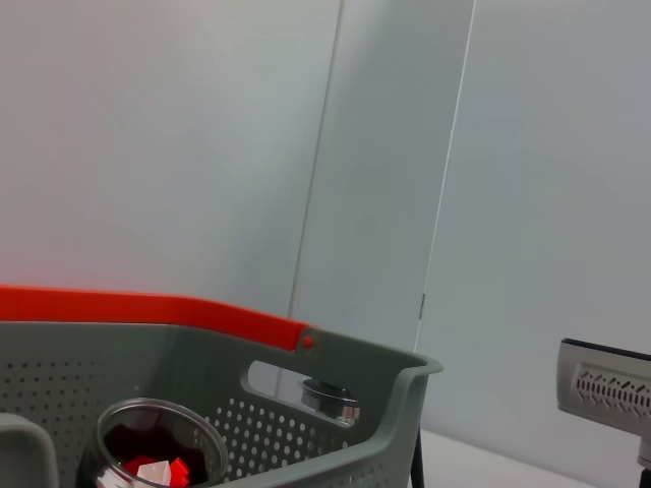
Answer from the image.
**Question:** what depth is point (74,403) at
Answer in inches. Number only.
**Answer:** 18.1

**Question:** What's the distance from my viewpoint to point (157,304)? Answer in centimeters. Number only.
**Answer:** 50.6

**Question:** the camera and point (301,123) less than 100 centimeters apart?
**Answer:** Yep.

